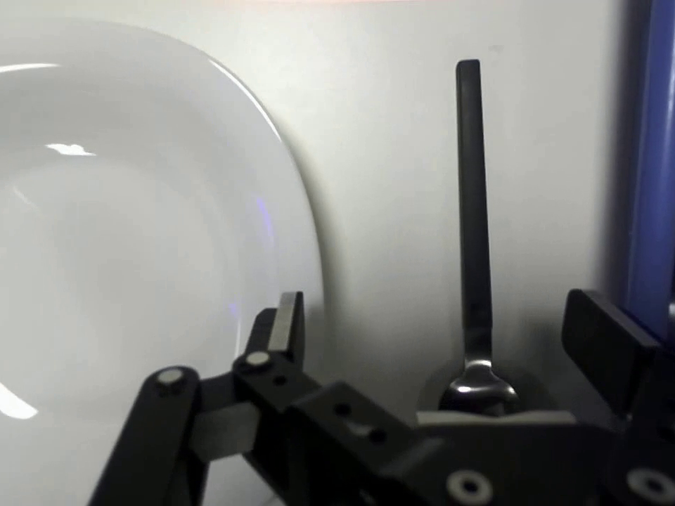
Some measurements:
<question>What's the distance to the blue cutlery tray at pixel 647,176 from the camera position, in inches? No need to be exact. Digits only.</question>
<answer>6</answer>
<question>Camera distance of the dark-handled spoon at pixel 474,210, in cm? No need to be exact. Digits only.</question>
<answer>21</answer>
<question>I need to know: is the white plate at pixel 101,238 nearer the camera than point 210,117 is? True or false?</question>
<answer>False.</answer>
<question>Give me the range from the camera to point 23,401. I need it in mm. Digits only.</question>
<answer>225</answer>
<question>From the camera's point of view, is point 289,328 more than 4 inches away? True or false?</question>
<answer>True.</answer>
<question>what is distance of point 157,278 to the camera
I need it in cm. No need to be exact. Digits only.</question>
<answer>22</answer>
